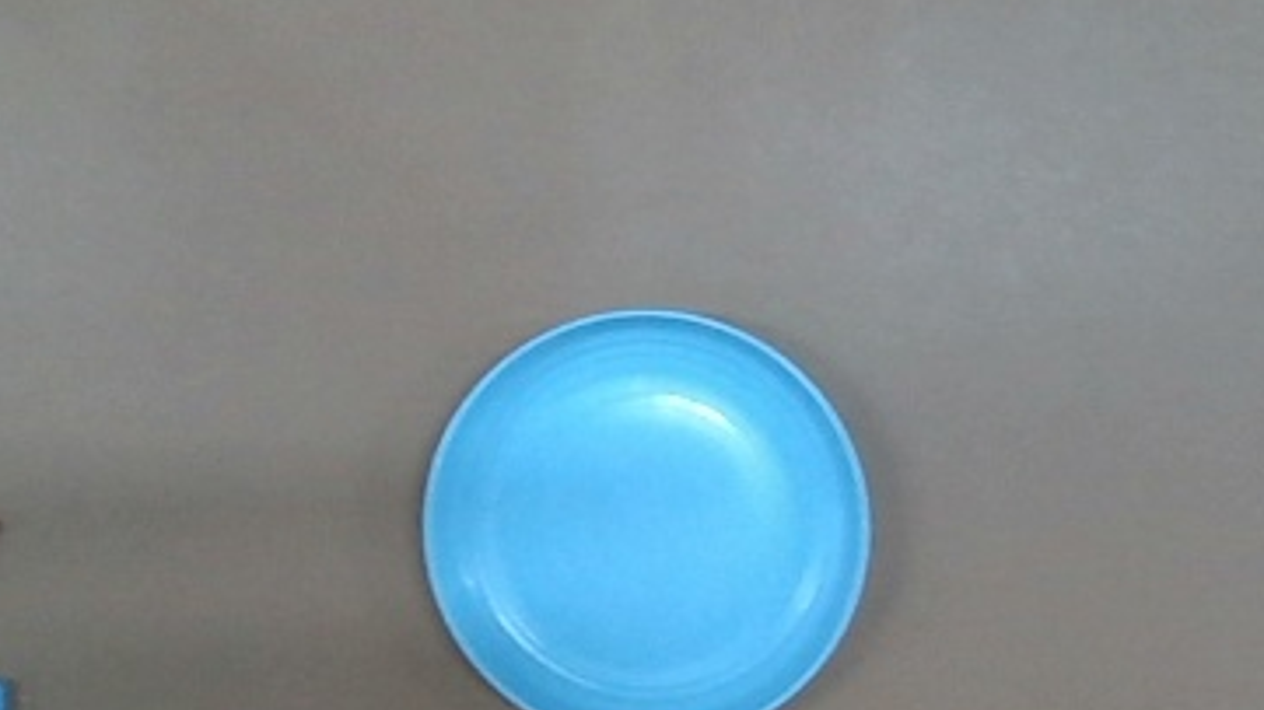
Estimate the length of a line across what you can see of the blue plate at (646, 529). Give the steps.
Real size ≈ 20.1 cm
Edge pixels: (421, 529), (870, 529)
Size in pixels = 870 − 421 = 449 px
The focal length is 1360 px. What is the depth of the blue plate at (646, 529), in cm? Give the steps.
Depth = focal length × real size ÷ size in pixels = 1360 × 20.1 ÷ 449 = 60.9 cm
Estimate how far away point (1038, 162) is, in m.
0.608
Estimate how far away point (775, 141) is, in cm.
61.3
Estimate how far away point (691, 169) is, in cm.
61.5
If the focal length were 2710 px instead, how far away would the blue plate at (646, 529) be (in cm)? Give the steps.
Depth = focal length × real size ÷ size in pixels = 2710 × 20.1 ÷ 449 = 121.3 cm
